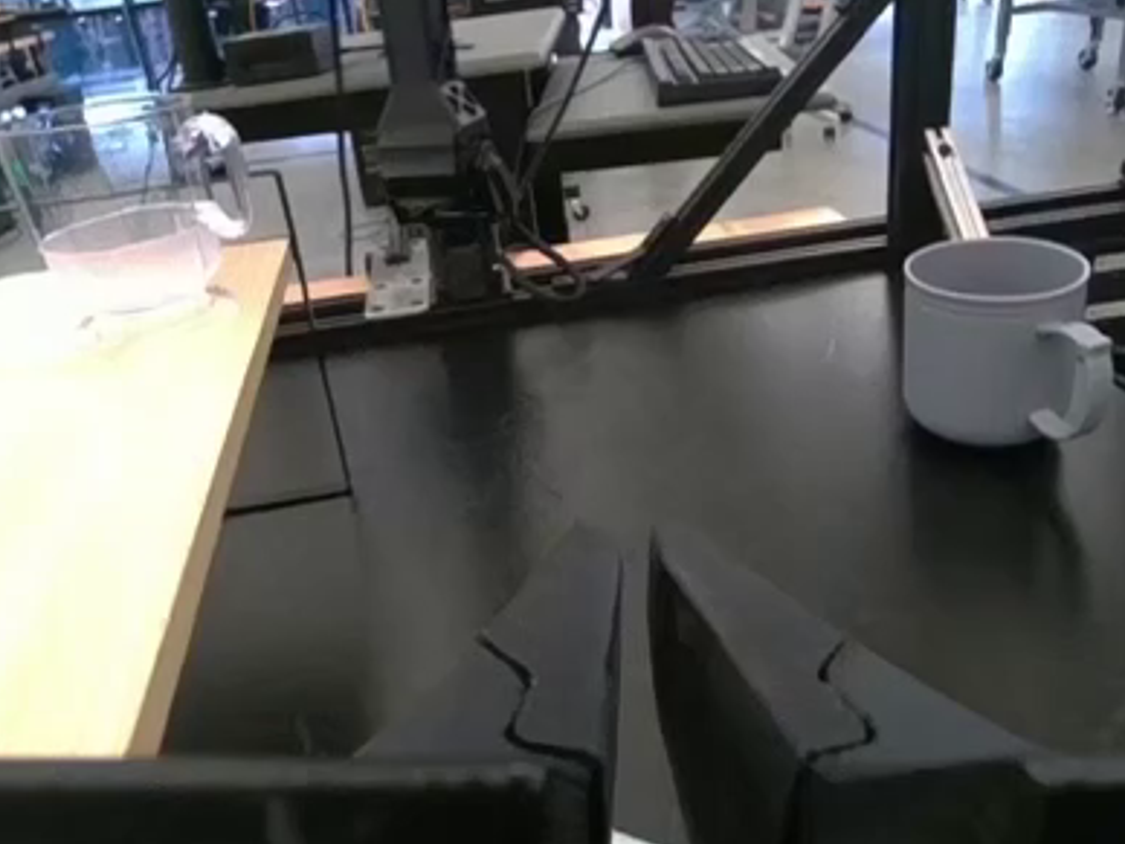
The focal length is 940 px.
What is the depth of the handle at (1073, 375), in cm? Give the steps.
Physical size ≈ 5.7 cm
Edges: (1067, 438), (1079, 322)
Size in pixels = √((1079 - 1067)² + (438 - 322)²) = 117 px
Distance = focal length · physical size / size in pixels = 940 · 5.7 / 117 = 45.8 cm
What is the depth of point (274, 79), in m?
1.16
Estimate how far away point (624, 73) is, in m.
1.34
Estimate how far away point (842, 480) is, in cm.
48.5
